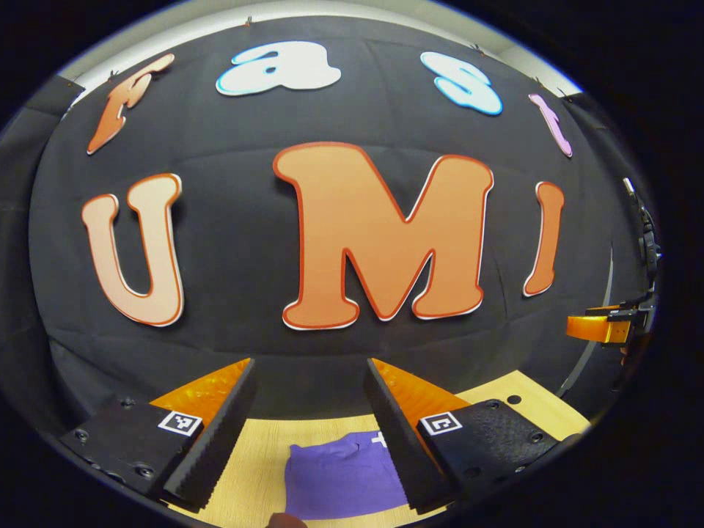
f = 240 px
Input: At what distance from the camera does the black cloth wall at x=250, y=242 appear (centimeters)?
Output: about 30.0 cm
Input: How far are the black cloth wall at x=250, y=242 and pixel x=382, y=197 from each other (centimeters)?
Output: about 19.5 cm
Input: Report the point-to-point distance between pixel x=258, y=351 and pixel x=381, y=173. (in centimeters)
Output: about 37.1 cm
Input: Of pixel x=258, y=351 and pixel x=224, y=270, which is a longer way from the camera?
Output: pixel x=258, y=351
